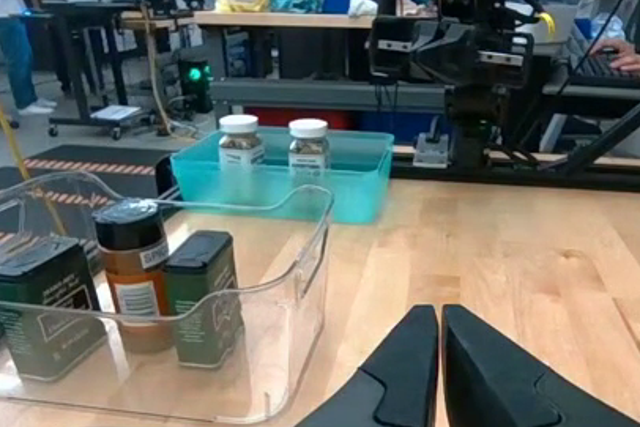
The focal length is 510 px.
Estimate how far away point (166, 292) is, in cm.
37.7
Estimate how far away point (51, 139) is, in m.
3.942
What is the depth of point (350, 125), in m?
2.415
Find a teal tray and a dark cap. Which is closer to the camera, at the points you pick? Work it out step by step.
Teal tray: at (229, 186), depth ≈ 61.3 cm
Dark cap: at (126, 222), depth ≈ 34.3 cm
Depths: 34.3 < 61.3
Closer to the camera: dark cap
